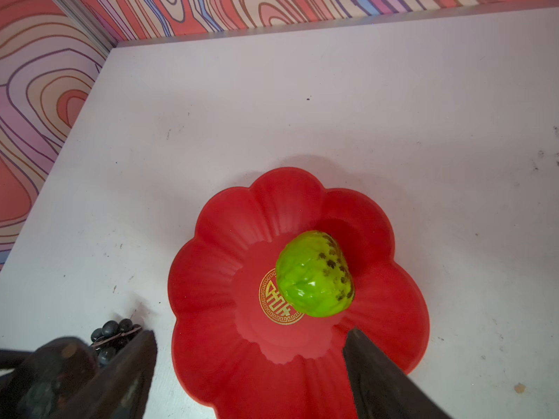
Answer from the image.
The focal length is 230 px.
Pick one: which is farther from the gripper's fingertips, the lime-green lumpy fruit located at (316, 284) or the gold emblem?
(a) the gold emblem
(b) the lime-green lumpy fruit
a
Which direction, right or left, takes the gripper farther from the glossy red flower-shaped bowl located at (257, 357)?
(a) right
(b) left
b
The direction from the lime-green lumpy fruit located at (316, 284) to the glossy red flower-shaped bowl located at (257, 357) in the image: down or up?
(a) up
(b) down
b
